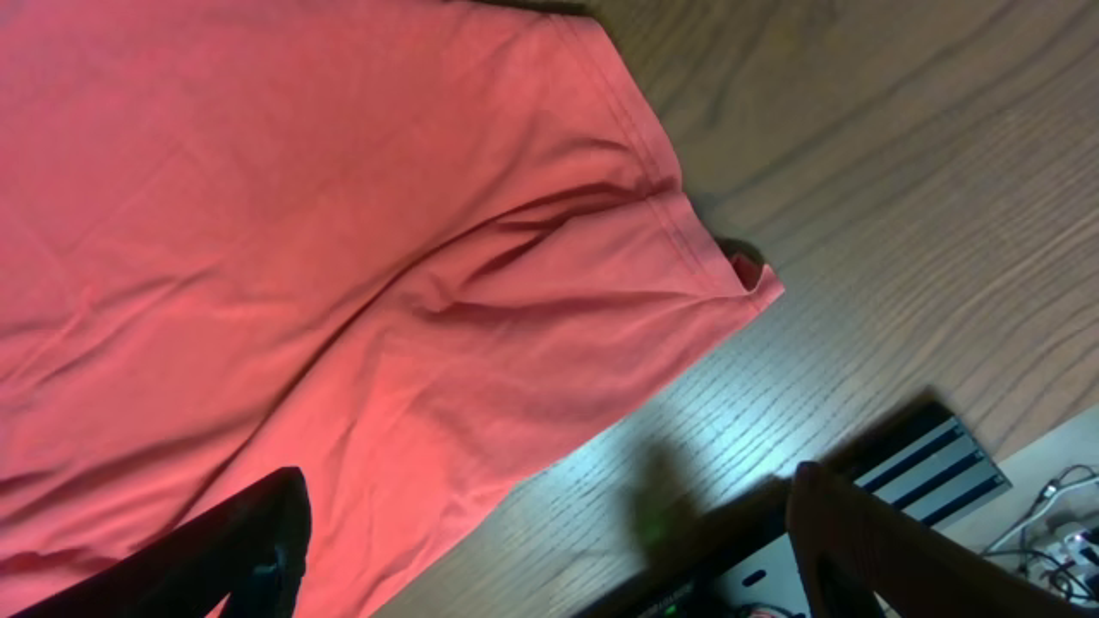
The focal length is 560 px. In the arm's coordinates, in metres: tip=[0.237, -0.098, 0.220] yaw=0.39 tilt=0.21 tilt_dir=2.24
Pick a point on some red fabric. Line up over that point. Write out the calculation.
Red fabric: pixel (368, 272)
Where the gripper would land: (571, 277)
Offset right in the image: about -0.121 m
Offset up in the image: about 0.001 m
Image right, in the arm's axes = (cos(yaw), sin(yaw)) = (cos(0.39), sin(0.39)) = (0.925, 0.380)
Image up, in the arm's axes = (-sin(yaw), cos(yaw)) = (-0.380, 0.925)
Move = offset right * image right + offset up * image up = -0.121 * (0.925, 0.380) + 0.001 * (-0.380, 0.925) = (-0.112, -0.045) m
Target = tip + move = (0.237, -0.098) + (-0.112, -0.045) = (0.125, -0.143) m
Distance to move = sqrt((-0.112)^2 + (-0.045)^2) = 0.121 m
Lined up already (within 0.02 m)? 0.121 >= 0.02, so no
